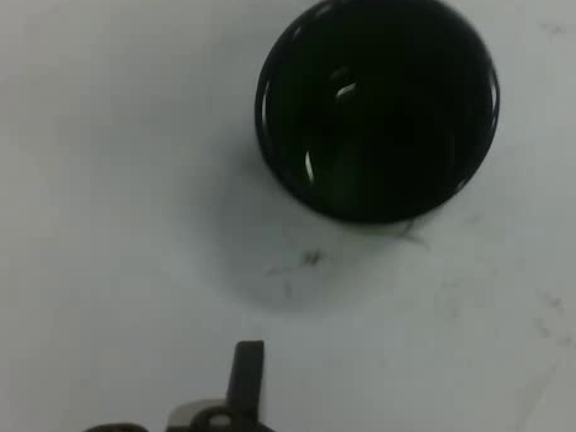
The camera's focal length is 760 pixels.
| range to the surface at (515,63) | 36.3 cm. |
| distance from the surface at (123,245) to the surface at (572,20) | 24.0 cm. |
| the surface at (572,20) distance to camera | 36.2 cm. |
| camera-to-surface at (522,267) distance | 35.0 cm. |
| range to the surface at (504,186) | 35.6 cm. |
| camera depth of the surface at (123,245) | 37.9 cm. |
